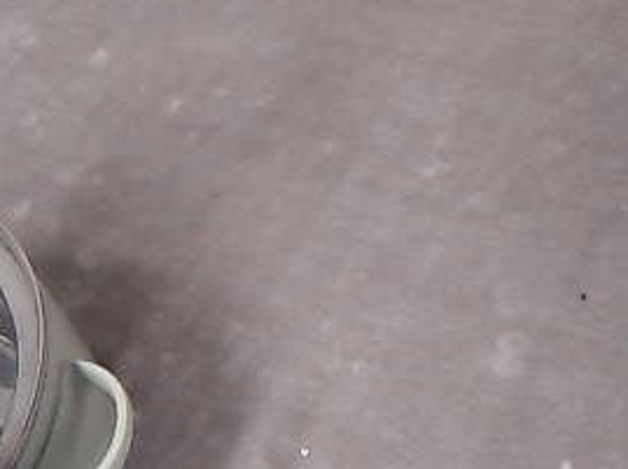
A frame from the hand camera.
The 3D distance between pixel column 215, row 467 and pixel column 561, row 15 comes to 37 cm.
The 3D distance between pixel column 500, row 456 and pixel column 379, row 421 comes to 6 cm.
The 3D distance between pixel column 227, row 334 and pixel column 395, row 31 comes to 25 cm.
Pixel column 500, row 456 is at a depth of 52 cm.
Between pixel column 227, row 334 and pixel column 561, row 15, the one lying at greater depth is pixel column 561, row 15.
Checking pixel column 379, row 421 against pixel column 395, row 31, the farther from the camera turns out to be pixel column 395, row 31.
Along the camera's viewing axis, pixel column 215, row 467 is 53 cm out.
